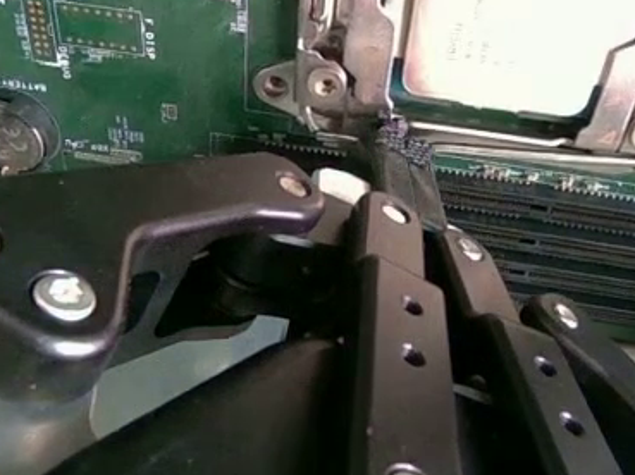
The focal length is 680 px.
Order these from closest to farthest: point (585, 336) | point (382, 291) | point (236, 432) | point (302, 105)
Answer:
1. point (236, 432)
2. point (382, 291)
3. point (585, 336)
4. point (302, 105)

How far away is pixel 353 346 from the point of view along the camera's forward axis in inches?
3.30

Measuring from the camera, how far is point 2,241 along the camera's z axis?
7.4 cm

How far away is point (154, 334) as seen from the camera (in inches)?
4.00

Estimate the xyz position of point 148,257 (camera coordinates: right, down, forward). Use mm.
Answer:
(-22, 3, 90)

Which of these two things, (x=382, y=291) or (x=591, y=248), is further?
(x=591, y=248)

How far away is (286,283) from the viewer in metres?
0.11

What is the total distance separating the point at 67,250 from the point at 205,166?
34mm

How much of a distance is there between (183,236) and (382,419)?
0.04m

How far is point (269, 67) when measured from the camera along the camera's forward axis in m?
0.15

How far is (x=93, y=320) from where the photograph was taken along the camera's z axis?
7.1 cm

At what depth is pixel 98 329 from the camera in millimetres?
70

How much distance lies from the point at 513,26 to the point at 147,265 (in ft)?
0.27

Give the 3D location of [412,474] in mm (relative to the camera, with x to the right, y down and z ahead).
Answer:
(9, 23, 67)

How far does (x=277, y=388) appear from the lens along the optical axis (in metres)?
0.08

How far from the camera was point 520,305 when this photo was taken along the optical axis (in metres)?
0.18

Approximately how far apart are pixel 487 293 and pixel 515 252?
0.06 m

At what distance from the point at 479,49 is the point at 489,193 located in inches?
1.55

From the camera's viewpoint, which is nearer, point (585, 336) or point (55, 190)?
point (55, 190)

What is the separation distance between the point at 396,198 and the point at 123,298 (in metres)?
0.06

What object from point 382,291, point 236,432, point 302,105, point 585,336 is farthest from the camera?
point 302,105

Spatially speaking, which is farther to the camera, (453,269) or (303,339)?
(453,269)

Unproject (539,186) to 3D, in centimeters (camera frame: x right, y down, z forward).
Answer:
(5.2, -1.2, 15.9)
